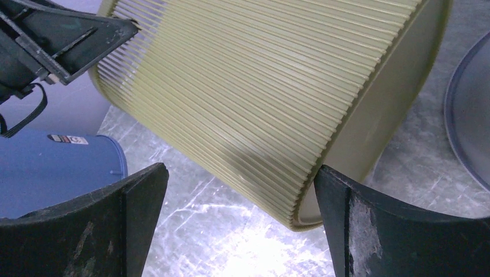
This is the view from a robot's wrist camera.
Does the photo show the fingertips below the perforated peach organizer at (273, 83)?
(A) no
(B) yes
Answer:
(B) yes
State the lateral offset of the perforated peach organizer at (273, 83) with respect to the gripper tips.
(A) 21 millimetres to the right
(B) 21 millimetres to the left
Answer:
(A) 21 millimetres to the right
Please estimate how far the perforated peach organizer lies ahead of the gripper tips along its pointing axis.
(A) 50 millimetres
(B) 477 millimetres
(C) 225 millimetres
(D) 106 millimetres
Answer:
(A) 50 millimetres
